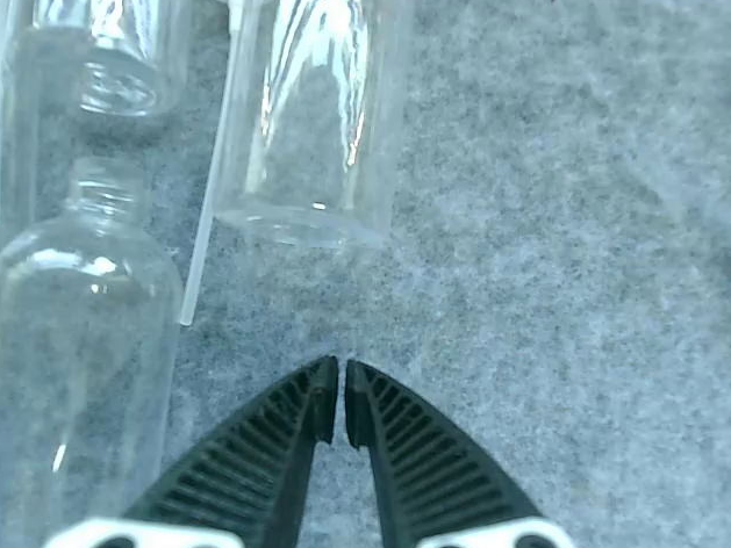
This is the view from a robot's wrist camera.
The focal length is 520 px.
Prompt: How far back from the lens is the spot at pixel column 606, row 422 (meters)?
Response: Looks like 0.130 m.

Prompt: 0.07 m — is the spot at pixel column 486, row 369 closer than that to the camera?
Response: No

